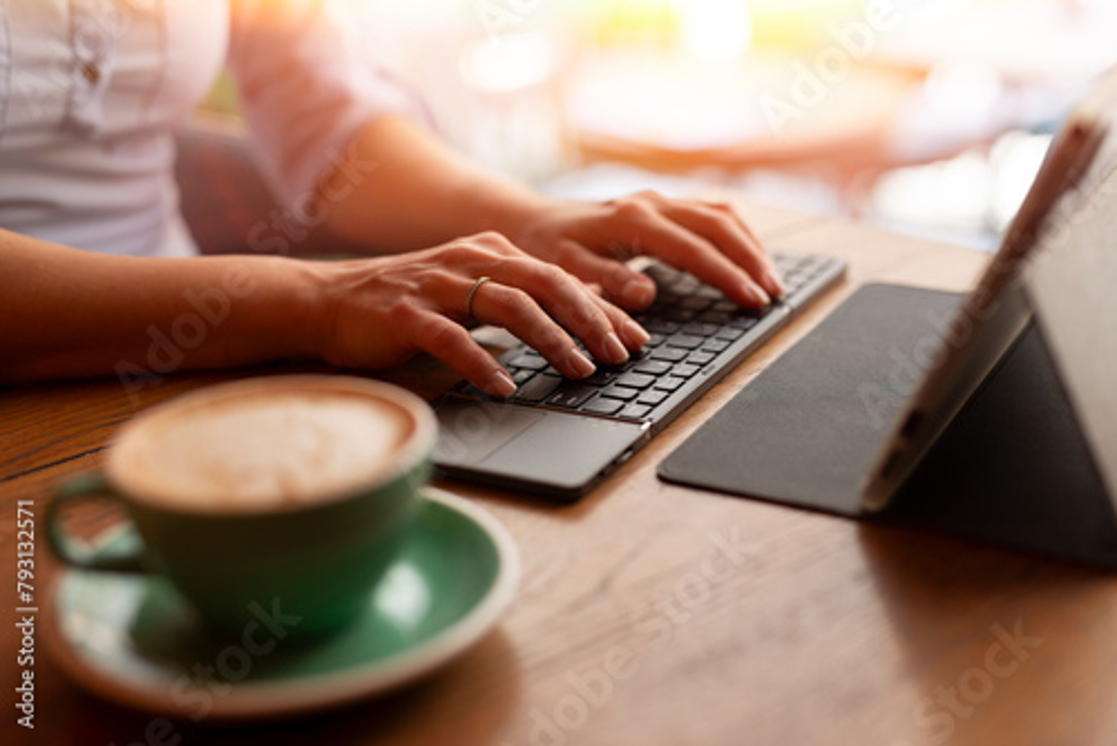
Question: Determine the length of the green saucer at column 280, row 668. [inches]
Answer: approximately 6.0 in

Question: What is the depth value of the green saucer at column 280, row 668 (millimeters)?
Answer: approximately 539 mm

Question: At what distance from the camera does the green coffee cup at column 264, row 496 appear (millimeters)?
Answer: approximately 513 mm

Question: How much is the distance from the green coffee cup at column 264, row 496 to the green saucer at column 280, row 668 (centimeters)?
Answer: approximately 6.4 cm

